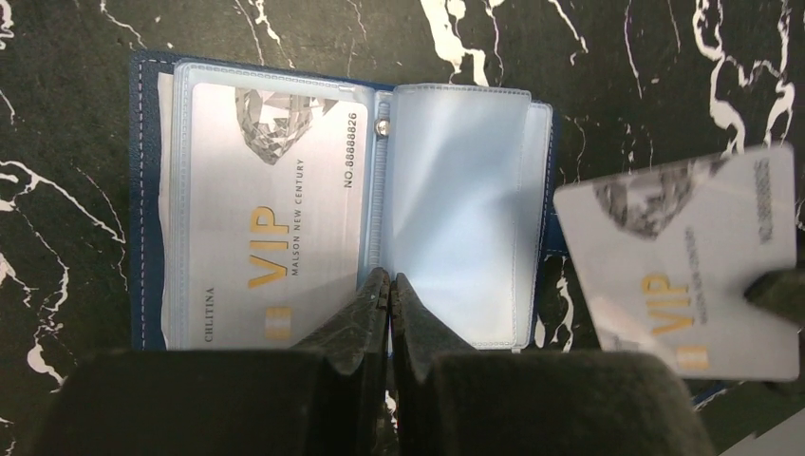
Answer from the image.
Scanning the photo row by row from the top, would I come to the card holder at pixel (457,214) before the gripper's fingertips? Yes.
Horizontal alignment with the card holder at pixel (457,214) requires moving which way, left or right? For the card holder at pixel (457,214), it's right.
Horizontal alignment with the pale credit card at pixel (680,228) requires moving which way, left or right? For the pale credit card at pixel (680,228), it's right.
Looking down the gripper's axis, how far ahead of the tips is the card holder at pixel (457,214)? 2 centimeters or so.
